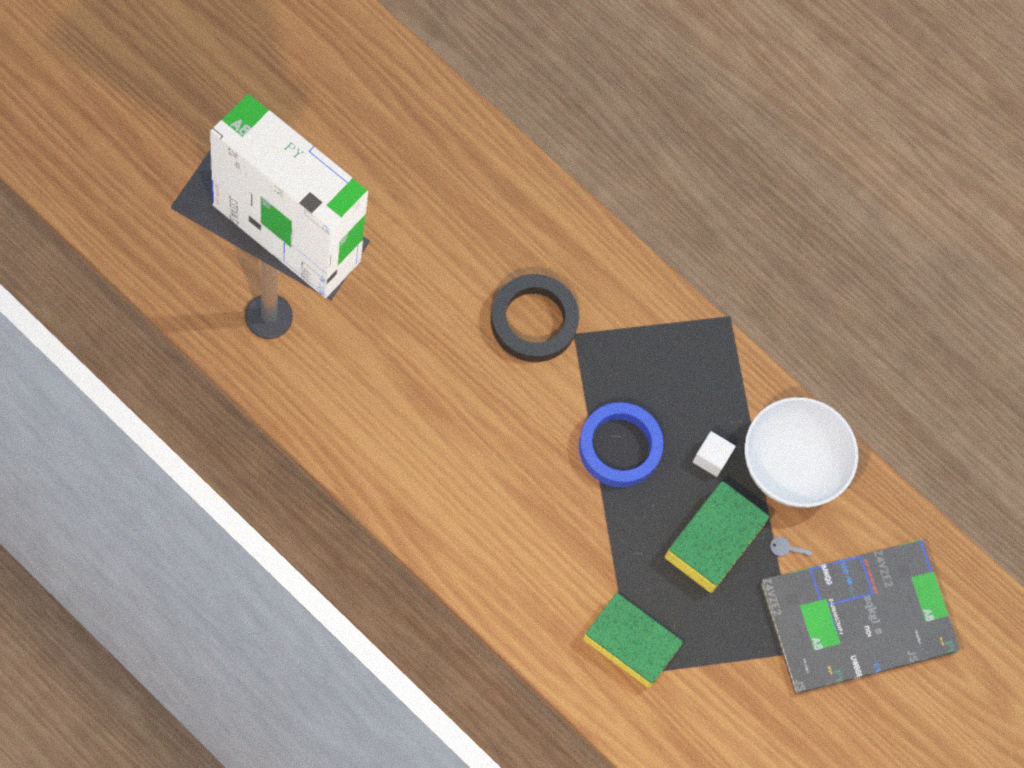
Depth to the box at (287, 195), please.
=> ~9.0 feet
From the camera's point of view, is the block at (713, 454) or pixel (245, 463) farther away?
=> pixel (245, 463)
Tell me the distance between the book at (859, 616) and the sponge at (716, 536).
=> ~0.7 feet
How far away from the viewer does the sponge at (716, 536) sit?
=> ~10.3 feet
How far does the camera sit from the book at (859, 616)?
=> ~10.3 feet
